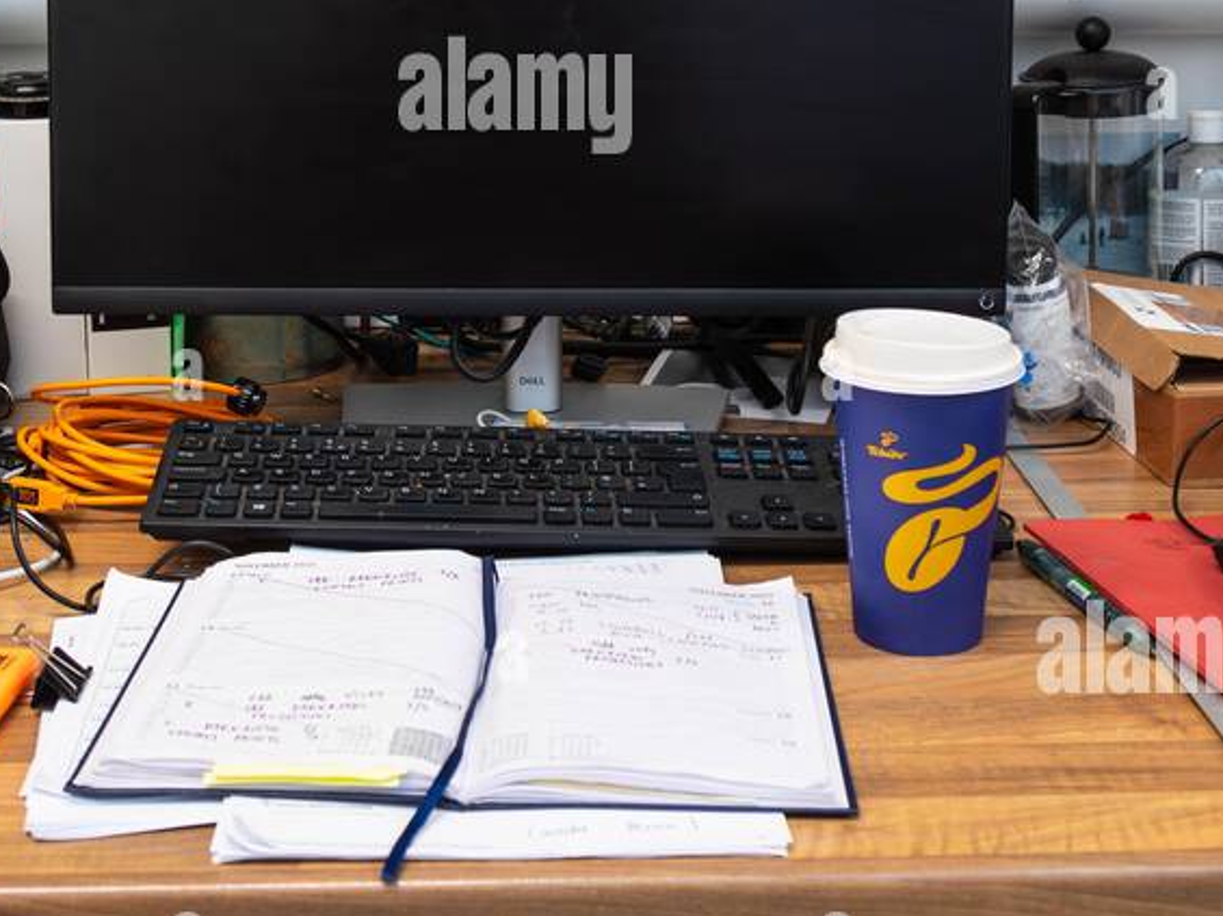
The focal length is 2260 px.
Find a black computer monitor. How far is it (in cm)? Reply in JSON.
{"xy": [527, 24], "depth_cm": 122.3}
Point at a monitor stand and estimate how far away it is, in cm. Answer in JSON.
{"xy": [533, 397], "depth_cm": 126.5}
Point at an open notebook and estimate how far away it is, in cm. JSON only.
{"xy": [475, 691], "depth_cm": 94.6}
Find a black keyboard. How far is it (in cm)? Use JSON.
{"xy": [494, 490], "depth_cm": 112.5}
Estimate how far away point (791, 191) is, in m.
1.232
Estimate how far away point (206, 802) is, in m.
0.877
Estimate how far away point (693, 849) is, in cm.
85.3
